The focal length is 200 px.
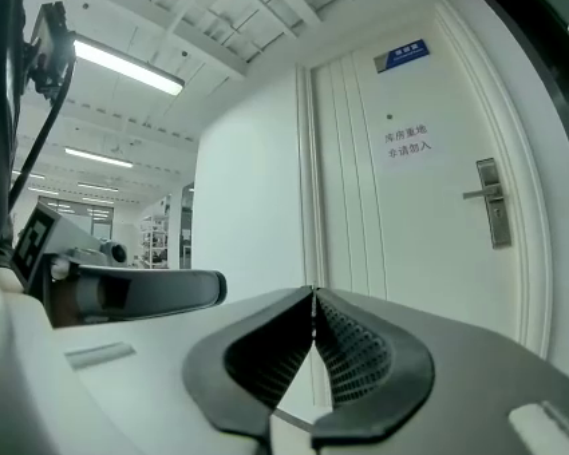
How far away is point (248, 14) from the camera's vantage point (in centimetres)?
102.5

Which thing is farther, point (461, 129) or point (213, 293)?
point (461, 129)

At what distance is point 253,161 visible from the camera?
1308 mm

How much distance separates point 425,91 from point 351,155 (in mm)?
467

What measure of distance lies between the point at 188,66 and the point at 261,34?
2.552 feet

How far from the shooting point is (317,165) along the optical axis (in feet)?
3.274

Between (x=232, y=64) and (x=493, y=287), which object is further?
(x=232, y=64)

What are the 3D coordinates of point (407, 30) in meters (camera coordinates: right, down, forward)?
(0.636, -1.045, 0.638)

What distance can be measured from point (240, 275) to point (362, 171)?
98.0cm

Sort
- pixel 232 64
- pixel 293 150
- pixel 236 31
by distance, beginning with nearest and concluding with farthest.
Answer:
pixel 293 150, pixel 236 31, pixel 232 64

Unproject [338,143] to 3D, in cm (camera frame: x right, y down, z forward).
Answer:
(26.7, -42.3, 93.9)

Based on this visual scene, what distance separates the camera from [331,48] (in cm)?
92.6

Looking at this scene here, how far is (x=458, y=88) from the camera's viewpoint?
0.536 meters

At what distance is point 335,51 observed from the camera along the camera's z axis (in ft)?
2.966

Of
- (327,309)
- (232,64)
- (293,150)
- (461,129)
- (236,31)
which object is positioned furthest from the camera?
(232,64)

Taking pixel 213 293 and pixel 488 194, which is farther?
pixel 488 194

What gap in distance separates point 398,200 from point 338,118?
0.544 metres

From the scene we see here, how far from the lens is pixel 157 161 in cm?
334.5

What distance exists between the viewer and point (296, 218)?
1.047 metres

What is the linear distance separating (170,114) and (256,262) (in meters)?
2.283

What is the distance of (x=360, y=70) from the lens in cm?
83.8

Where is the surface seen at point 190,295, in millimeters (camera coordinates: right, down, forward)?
(-65, 48, 138)

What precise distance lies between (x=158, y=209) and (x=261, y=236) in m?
4.346
